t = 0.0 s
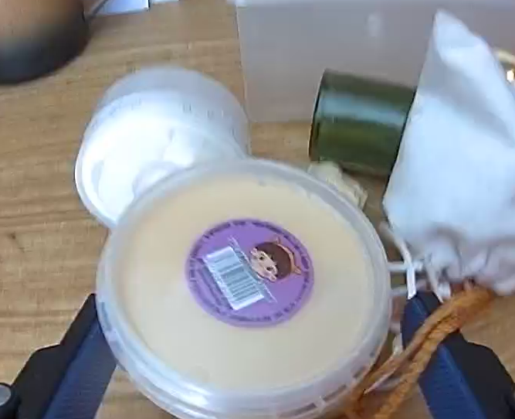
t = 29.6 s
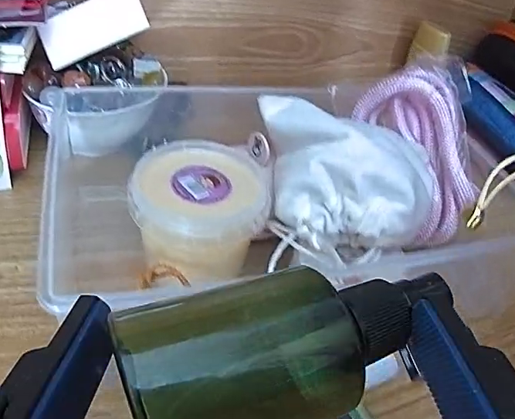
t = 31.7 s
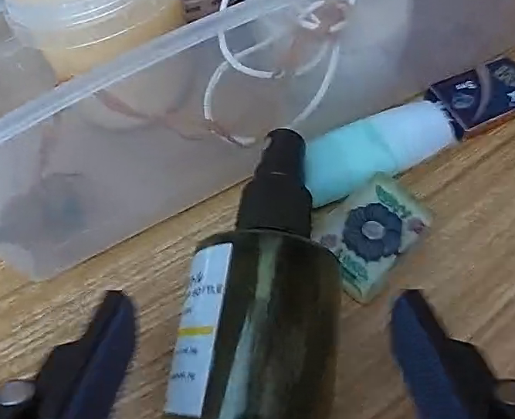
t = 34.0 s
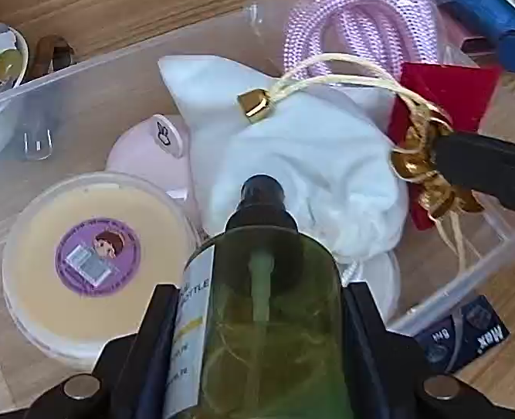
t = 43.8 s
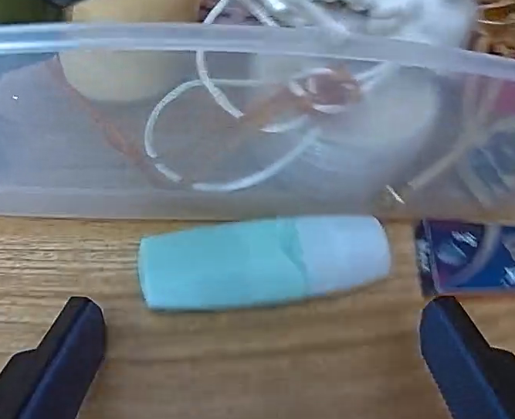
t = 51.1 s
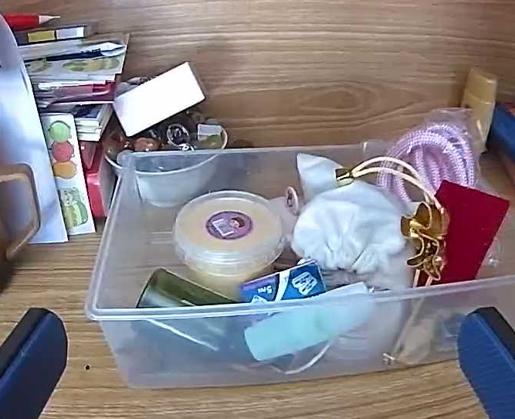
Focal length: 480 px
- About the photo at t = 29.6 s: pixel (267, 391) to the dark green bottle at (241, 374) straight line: 7 mm
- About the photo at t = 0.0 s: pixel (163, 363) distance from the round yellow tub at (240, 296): 23 mm
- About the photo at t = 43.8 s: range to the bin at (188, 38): 80 mm
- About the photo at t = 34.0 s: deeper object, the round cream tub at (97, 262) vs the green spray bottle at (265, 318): the round cream tub
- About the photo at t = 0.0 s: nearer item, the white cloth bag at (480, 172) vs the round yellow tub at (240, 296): the round yellow tub
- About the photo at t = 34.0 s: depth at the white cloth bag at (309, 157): 152 mm
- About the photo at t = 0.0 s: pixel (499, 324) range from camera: 163 mm
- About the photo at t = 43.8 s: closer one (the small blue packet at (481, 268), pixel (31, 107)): pixel (31, 107)
